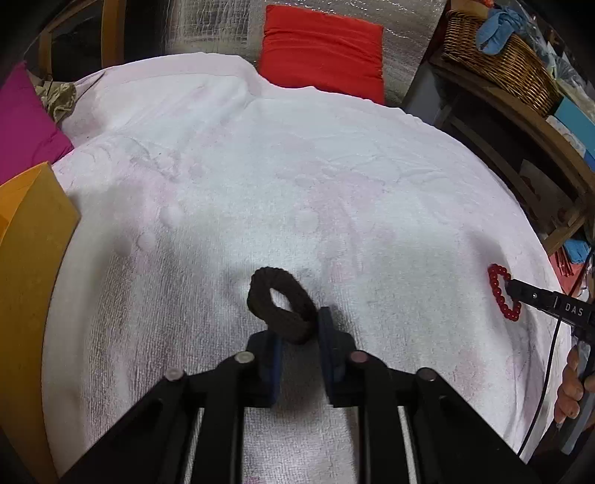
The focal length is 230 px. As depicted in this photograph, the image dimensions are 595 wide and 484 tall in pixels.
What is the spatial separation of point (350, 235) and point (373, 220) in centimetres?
3.0

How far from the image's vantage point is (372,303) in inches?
5.43

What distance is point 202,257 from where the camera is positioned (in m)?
0.14

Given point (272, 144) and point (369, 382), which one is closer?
point (369, 382)

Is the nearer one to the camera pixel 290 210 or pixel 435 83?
pixel 290 210

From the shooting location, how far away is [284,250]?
0.15 meters

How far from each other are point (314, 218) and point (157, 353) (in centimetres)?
13.7

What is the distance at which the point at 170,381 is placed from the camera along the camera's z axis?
6.2 centimetres

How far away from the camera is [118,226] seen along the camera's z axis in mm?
133

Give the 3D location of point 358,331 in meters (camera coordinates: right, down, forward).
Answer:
(0.036, 0.045, 0.126)

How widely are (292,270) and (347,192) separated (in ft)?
0.30

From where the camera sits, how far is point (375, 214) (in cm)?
18.0

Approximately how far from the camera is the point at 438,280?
0.514 feet

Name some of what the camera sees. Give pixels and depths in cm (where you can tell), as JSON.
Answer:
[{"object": "white towel", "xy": [334, 178], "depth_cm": 19.6}, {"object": "bracelet", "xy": [500, 294]}, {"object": "red cushion", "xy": [323, 48]}, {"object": "wicker basket", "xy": [498, 56]}, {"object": "magenta cushion", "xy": [22, 119]}, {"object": "orange box", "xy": [29, 260]}]

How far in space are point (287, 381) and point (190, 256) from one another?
0.312 ft

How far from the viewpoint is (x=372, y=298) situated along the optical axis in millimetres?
140

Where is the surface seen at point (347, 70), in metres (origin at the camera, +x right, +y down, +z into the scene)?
(0.151, -0.547, 0.500)

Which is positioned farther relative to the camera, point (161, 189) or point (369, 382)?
point (161, 189)
